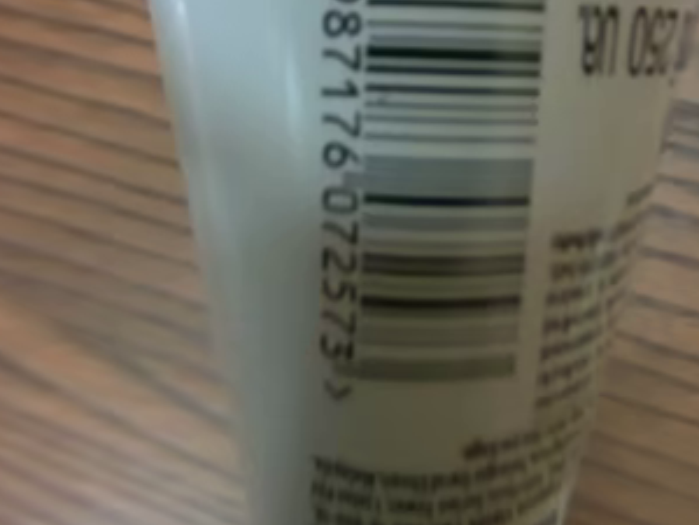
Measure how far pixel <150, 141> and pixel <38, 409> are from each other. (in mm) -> about 67 mm
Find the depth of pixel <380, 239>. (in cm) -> about 5.1 cm
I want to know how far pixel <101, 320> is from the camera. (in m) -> about 0.172 m
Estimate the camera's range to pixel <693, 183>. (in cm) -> about 15.3 cm
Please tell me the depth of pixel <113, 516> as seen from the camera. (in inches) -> about 7.1 in
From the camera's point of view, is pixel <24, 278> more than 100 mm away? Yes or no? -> yes
